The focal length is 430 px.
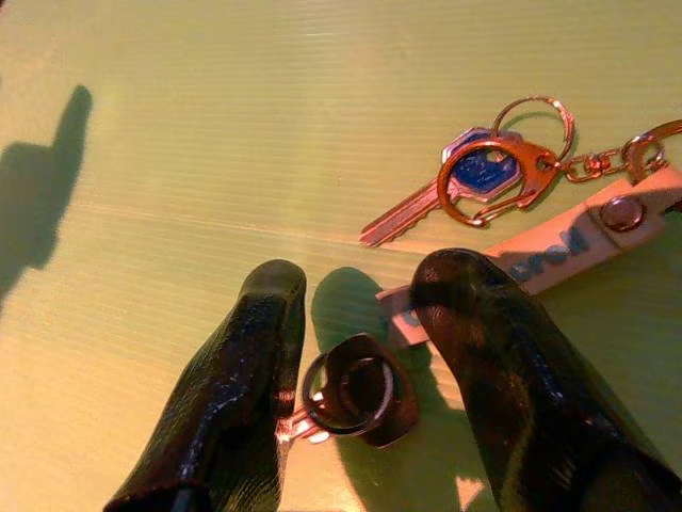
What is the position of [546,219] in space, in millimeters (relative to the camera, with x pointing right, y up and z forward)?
(48, 8, 100)

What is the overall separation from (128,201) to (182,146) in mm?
28

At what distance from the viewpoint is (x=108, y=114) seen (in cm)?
17.4

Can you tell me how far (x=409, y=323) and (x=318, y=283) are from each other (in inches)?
1.16

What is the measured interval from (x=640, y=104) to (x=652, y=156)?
2.0 centimetres

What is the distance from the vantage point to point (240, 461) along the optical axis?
5.9 centimetres

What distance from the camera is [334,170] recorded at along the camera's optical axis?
12.8cm

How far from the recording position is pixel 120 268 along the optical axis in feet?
0.488

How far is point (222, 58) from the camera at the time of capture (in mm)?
160

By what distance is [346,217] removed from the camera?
122 millimetres

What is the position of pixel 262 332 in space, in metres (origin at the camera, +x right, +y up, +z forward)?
(-0.012, -0.012, 0.067)

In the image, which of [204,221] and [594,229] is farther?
[204,221]

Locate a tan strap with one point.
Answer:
(554, 251)

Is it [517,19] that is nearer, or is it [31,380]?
[517,19]

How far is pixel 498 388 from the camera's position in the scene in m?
0.068

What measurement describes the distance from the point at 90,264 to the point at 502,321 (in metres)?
0.145

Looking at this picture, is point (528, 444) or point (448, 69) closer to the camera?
point (528, 444)

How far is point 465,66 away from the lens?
11.5 centimetres

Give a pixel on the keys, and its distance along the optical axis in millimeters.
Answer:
[469, 181], 107 millimeters
